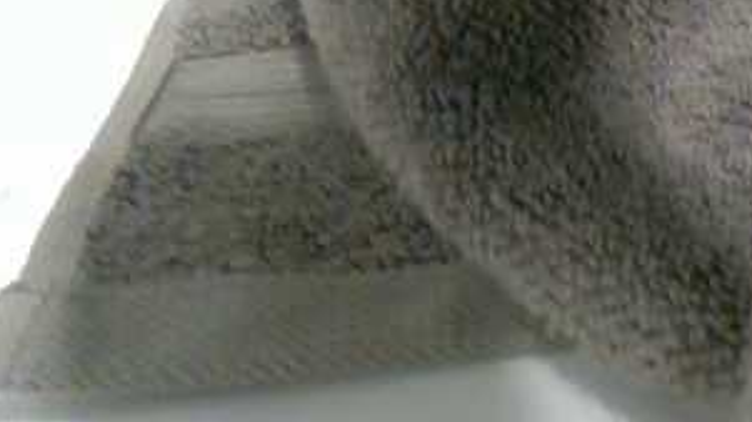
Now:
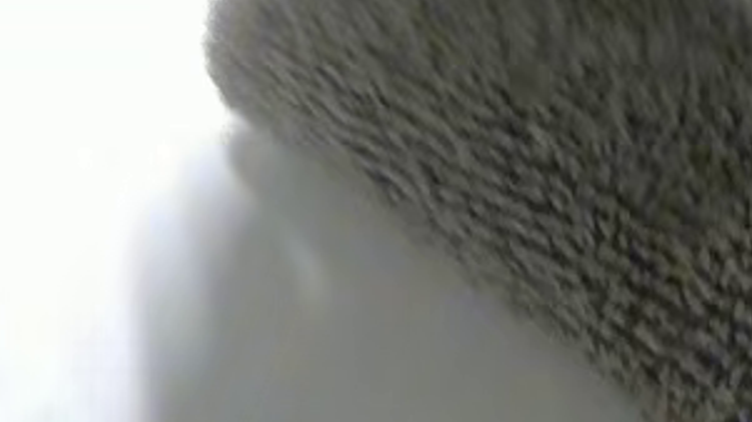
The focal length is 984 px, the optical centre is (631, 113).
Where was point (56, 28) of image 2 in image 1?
out of view
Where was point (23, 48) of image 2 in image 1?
out of view
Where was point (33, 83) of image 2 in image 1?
out of view
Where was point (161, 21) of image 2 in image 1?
out of view
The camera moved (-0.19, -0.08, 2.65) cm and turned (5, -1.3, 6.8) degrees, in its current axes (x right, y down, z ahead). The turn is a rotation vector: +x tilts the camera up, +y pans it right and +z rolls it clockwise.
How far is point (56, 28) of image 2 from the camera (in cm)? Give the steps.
In image 1: out of view, so can't triangulate
Estimated depth ≈ 45.7 cm
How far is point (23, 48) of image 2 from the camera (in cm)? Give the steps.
In image 1: out of view, so can't triangulate
Estimated depth ≈ 44.6 cm
